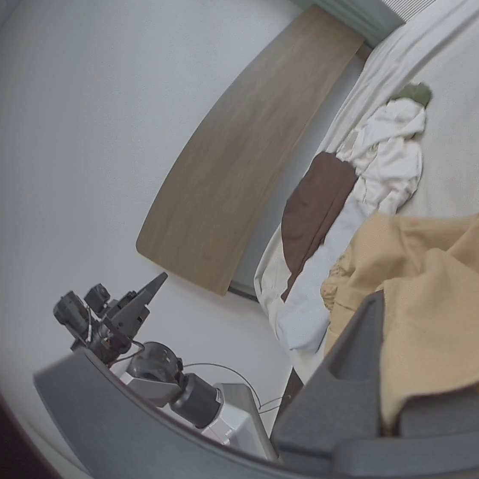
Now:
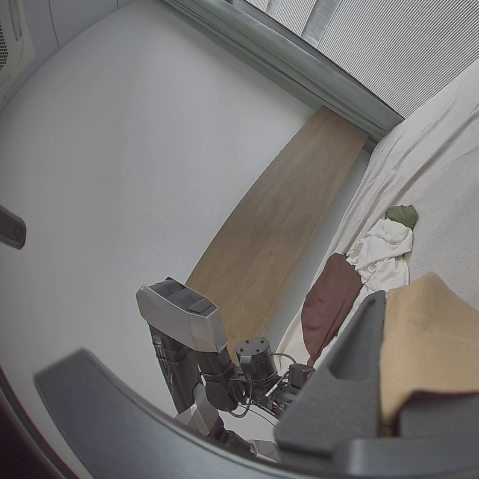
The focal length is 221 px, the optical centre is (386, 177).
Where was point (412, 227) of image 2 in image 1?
[425, 106]
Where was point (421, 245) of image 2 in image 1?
[438, 121]
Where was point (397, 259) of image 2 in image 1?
[405, 139]
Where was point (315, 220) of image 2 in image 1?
[302, 125]
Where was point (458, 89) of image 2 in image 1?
out of view
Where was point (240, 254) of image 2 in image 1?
[215, 163]
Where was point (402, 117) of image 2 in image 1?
[403, 20]
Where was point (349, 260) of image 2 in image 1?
[340, 156]
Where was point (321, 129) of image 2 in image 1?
[310, 29]
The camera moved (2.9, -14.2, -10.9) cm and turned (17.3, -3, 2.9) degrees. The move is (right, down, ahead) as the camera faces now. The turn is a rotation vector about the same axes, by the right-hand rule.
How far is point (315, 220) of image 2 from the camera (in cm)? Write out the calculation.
Same point in image 1: (302, 125)
Lens distortion: too large to triangulate
Depth by eye ≈ 109.9 cm
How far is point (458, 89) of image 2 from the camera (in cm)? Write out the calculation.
Same point in image 1: out of view, so can't triangulate
Depth by eye ≈ 90.1 cm
